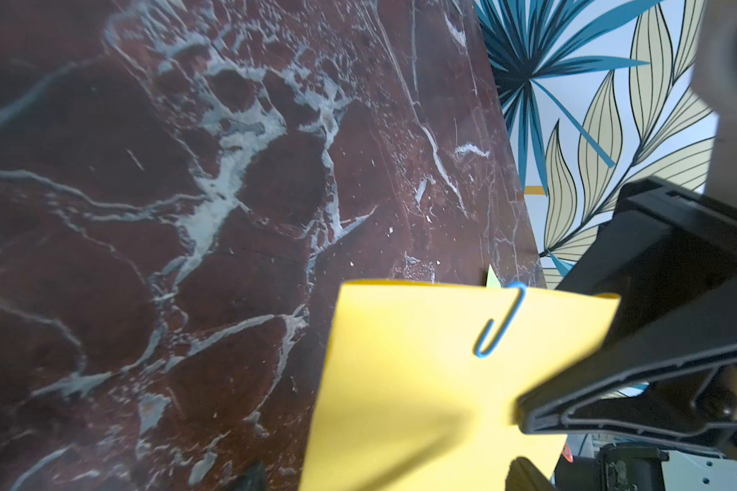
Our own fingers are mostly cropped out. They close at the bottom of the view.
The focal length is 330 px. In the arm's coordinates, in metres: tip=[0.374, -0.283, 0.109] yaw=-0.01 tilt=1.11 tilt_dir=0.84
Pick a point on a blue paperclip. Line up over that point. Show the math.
Blue paperclip: pixel (501, 322)
Going straight down, the gripper lands at: (389, 471)
Gap right in the image ≈ 0.005 m
Gap up in the image ≈ 0.037 m
Image right, in the arm's axes = (cos(yaw), sin(yaw)) = (cos(-0.01), sin(-0.01)) = (1.000, -0.010)
Image up, in the arm's axes = (-sin(yaw), cos(yaw)) = (0.010, 1.000)
Move = gap right × image right + gap up × image up = 0.005 × (1.000, -0.010) + 0.037 × (0.010, 1.000) = (0.005, 0.037) m
New position = tip + move = (0.374, -0.283) + (0.005, 0.037) = (0.379, -0.246) m
Distance to move = √(0.005² + 0.037²) = 0.037 m
Lined up before moving (within 0.02 m)? 0.037 ≥ 0.02, so no
